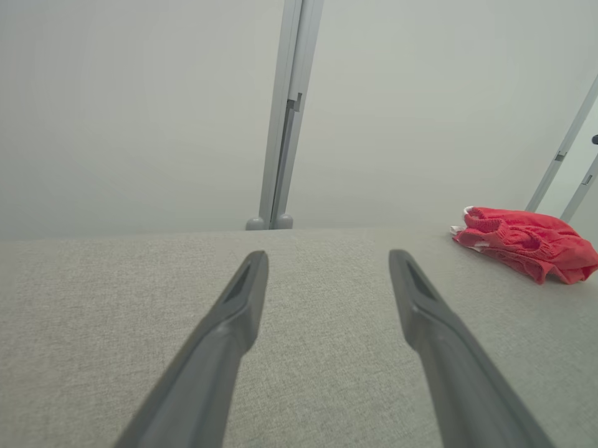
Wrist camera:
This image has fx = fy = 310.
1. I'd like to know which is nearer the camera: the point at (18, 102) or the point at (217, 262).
the point at (217, 262)
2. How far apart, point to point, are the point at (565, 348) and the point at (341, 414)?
22.8 centimetres
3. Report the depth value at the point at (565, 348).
25.0 centimetres
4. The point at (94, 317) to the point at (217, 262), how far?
10.3 centimetres
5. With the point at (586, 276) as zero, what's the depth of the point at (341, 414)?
-20.2 centimetres
